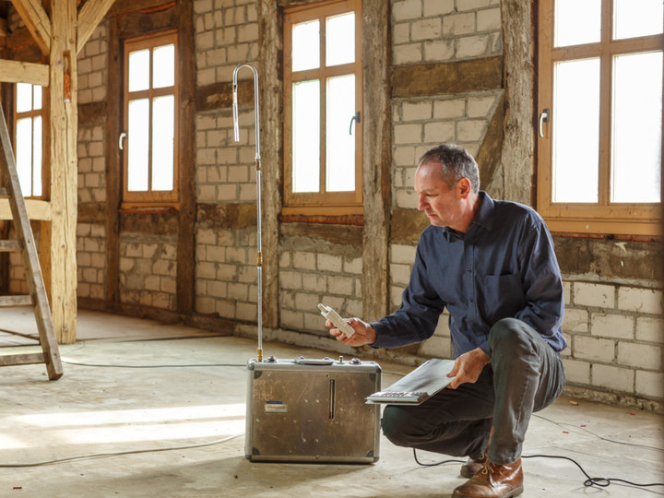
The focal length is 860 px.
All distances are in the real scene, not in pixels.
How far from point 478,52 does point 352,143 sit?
130 cm

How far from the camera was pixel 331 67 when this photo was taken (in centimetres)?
641

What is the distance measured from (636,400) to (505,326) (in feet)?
7.26

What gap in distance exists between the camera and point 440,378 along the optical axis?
290 cm

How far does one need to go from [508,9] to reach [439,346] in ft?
7.10

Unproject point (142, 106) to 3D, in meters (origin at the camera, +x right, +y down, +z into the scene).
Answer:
(-1.84, -1.39, 8.34)

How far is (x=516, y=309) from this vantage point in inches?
117

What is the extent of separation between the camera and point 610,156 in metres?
4.80

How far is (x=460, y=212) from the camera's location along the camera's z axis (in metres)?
3.00

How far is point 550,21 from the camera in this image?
501 cm

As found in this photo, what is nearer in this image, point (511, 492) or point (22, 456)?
point (511, 492)

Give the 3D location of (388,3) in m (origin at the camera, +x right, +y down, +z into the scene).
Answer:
(0.39, -1.67, 5.84)

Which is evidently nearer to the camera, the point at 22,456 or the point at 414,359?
the point at 22,456

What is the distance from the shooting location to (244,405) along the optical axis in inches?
181

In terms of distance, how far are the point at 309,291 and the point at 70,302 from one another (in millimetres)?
1839

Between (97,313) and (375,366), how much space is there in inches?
232

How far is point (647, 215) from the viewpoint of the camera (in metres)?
4.58

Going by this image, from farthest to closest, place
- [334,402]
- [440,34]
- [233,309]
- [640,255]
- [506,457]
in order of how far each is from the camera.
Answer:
[233,309] → [440,34] → [640,255] → [334,402] → [506,457]

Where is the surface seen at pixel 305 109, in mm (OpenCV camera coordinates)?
(-204, -1086, 6668)

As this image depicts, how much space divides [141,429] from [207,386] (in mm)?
1021

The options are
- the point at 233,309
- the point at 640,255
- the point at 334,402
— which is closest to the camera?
the point at 334,402

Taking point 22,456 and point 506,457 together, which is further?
point 22,456

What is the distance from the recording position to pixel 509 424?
2.71 metres
